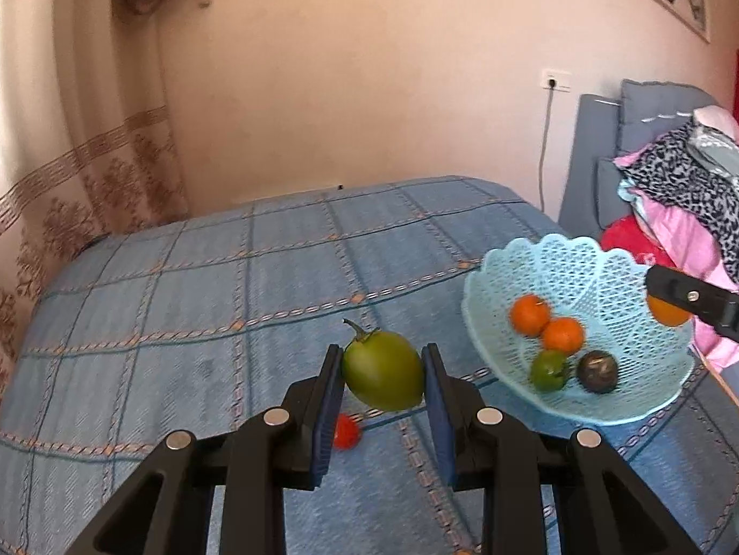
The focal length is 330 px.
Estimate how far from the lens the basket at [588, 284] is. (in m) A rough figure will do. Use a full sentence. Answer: From the lens, the basket at [588, 284] is about 0.30 metres away.
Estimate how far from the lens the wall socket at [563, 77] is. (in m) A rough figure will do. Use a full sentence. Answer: From the lens, the wall socket at [563, 77] is about 1.13 metres away.
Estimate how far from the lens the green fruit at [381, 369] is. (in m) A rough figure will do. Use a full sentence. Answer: From the lens, the green fruit at [381, 369] is about 0.11 metres away.
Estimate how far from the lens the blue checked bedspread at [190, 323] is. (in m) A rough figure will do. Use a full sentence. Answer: From the lens, the blue checked bedspread at [190, 323] is about 0.30 metres away.
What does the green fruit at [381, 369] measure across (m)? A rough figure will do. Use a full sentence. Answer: The estimated width of the green fruit at [381, 369] is 0.03 metres.
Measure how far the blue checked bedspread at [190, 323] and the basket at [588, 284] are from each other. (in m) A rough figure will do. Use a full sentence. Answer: The estimated distance from the basket at [588, 284] to the blue checked bedspread at [190, 323] is 0.42 metres.
